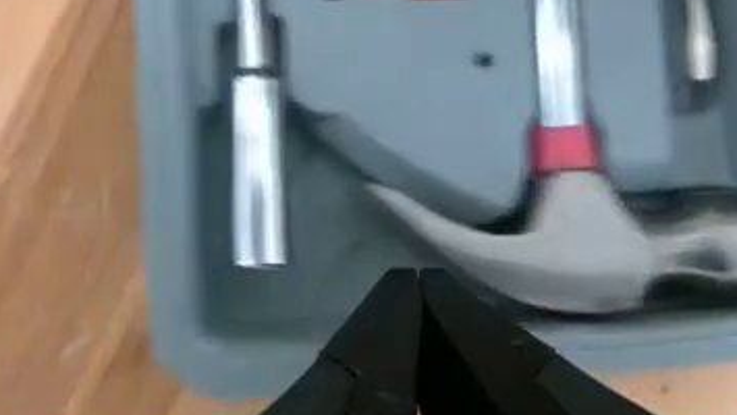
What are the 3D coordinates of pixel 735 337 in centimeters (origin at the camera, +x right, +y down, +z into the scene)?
(7.1, 2.5, 13.3)

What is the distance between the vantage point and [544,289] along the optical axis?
0.417ft

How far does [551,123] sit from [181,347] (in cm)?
8.1

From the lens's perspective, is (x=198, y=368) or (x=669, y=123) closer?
(x=198, y=368)

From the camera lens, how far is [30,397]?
130 millimetres

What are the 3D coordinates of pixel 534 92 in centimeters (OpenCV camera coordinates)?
(3.3, -2.3, 13.3)

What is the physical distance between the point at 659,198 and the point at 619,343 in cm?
3.2

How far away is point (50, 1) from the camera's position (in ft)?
0.435

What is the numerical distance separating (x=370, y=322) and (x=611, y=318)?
6.9 cm

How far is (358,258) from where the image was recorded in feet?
0.431

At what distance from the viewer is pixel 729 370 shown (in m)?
0.151

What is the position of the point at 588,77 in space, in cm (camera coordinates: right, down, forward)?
(4.5, -2.6, 13.7)

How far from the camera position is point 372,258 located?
131 mm

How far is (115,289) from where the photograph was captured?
133 mm

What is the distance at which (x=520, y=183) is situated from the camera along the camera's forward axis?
0.131 meters

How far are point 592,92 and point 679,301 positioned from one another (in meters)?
0.045

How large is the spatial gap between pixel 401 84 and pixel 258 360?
0.057m

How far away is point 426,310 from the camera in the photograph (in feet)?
0.288
